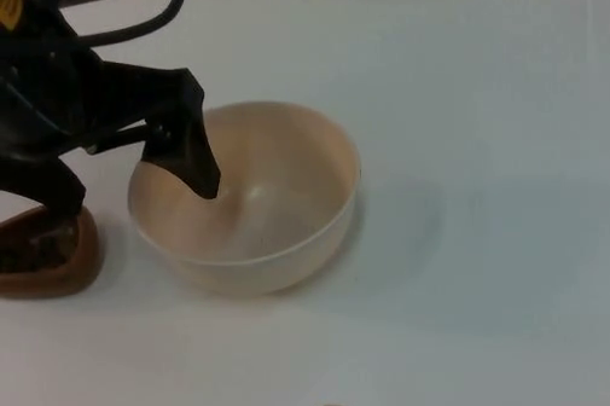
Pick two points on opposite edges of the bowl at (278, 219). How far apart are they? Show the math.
Actual span ≈ 14.1 cm
Edge pixels: (169, 261), (342, 129)
Apparent span = √((342 - 169)² + (261 - 129)²) = 218 px
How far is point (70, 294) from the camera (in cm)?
49.8
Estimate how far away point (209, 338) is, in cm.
46.8
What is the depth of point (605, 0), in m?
0.688
